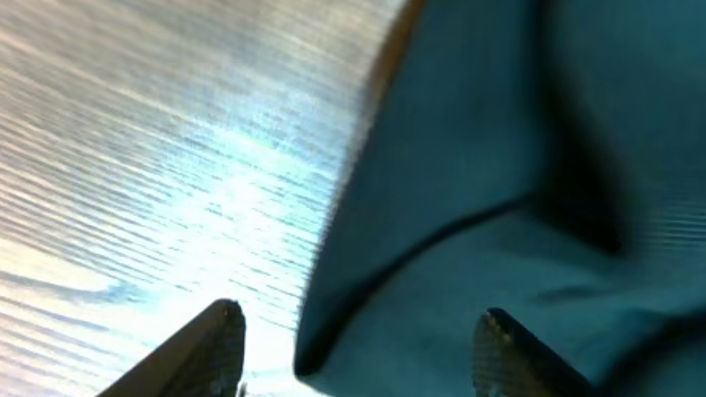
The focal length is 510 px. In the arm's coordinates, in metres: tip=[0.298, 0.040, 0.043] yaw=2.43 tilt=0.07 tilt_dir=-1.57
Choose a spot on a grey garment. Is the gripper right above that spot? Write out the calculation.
Grey garment: pixel (705, 40)
Spot straight below the gripper: (369, 195)
Gap right in the image: about 0.082 m
Gap up in the image: about 0.044 m
Image right, in the arm's axes = (cos(yaw), sin(yaw)) = (cos(2.43), sin(2.43)) = (-0.757, 0.653)
Image up, in the arm's axes = (-sin(yaw), cos(yaw)) = (-0.653, -0.757)
Move = gap right * image right + gap up * image up = 0.082 * (-0.757, 0.653) + 0.044 * (-0.653, -0.757) = (-0.091, 0.020) m
Goal = tip + move = (0.298, 0.040) + (-0.091, 0.020) = (0.207, 0.060) m
Length of the move = sqrt((-0.091)^2 + 0.020^2) = 0.093 m
Lined up (within 0.02 m)? 0.093 >= 0.02, so no
